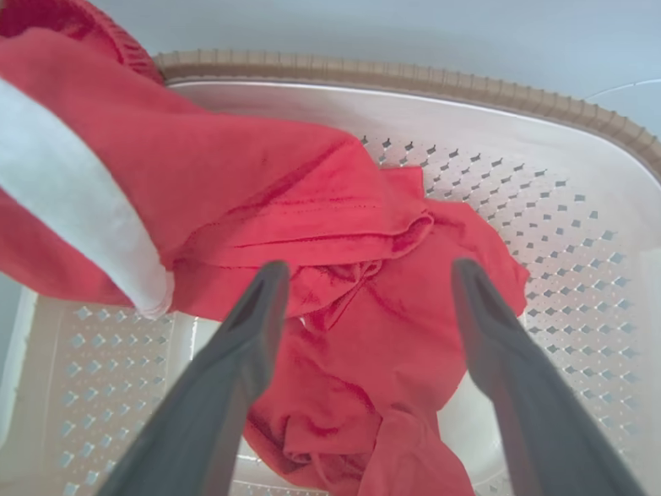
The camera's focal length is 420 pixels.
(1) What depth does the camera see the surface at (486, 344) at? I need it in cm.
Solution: ~7.7 cm
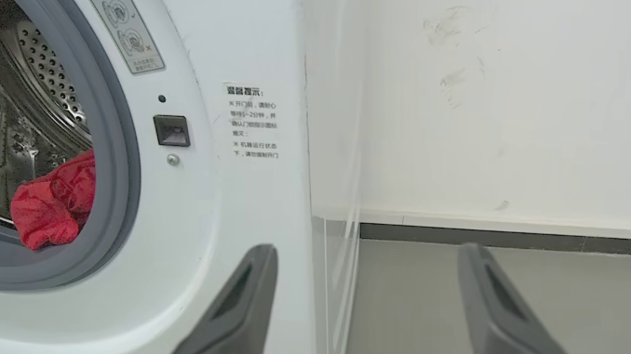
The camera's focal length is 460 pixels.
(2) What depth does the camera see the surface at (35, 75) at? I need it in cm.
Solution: ~78.2 cm
